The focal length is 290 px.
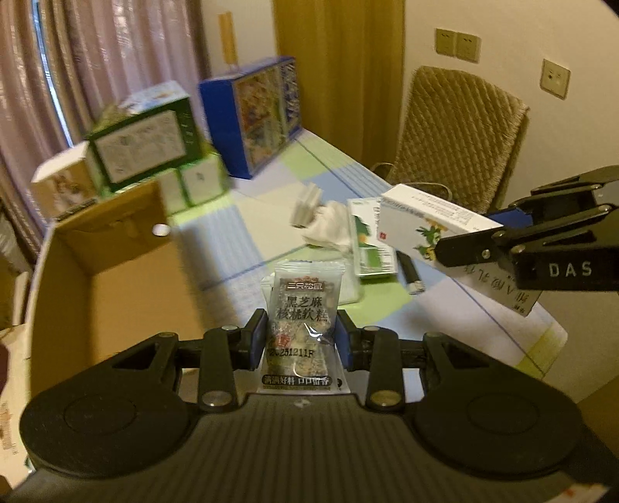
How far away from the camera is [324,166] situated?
63.8cm

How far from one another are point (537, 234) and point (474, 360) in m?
0.072

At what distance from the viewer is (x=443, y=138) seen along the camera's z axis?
0.813 meters

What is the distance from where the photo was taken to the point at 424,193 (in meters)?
0.186

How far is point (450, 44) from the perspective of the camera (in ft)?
2.172

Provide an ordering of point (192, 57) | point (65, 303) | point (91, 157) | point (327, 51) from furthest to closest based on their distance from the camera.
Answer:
point (192, 57) > point (327, 51) > point (91, 157) > point (65, 303)

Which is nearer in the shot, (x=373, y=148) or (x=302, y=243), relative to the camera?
(x=302, y=243)

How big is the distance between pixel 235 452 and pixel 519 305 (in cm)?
17.4

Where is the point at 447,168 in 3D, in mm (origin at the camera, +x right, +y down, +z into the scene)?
(477, -251, 841)

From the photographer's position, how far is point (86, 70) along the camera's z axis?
888 millimetres

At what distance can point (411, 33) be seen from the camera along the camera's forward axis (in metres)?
0.763

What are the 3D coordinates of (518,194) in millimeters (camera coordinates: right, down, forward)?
(676, -160, 709)

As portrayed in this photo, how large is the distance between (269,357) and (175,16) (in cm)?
156.2

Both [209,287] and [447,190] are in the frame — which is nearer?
[209,287]

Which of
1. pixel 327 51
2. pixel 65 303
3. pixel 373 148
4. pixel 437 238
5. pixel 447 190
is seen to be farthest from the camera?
pixel 373 148

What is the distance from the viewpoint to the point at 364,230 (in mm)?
397

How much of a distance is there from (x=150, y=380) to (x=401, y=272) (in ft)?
1.288

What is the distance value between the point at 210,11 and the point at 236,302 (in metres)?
1.257

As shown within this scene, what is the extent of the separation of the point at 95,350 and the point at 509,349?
0.581 meters

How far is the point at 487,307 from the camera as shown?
1.127 ft

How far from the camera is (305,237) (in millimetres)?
439

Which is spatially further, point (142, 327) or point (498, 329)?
point (142, 327)

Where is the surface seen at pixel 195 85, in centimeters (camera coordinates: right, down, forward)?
(-55.5, -83.0, 126.7)
